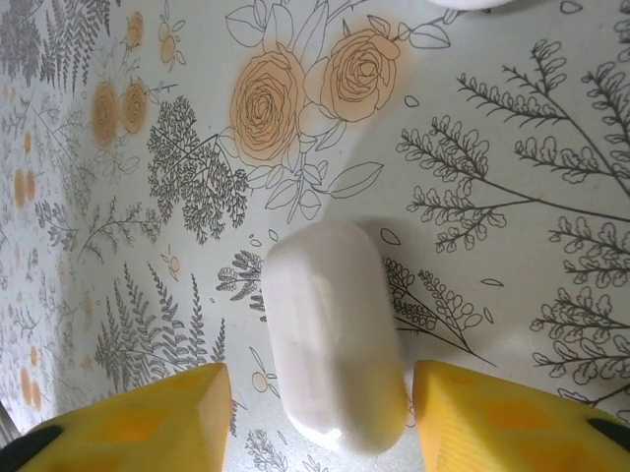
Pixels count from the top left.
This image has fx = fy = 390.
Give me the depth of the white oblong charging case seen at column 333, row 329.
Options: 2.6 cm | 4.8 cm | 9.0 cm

9.0 cm

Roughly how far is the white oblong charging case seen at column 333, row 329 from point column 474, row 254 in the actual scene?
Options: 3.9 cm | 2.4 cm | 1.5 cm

3.9 cm

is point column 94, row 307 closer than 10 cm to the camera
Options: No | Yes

No

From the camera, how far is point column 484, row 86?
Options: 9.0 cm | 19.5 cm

9.0 cm

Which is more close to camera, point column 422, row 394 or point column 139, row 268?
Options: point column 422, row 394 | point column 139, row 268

point column 422, row 394

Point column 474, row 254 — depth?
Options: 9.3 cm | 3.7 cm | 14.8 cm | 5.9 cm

9.3 cm

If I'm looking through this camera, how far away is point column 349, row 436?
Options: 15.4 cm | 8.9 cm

8.9 cm

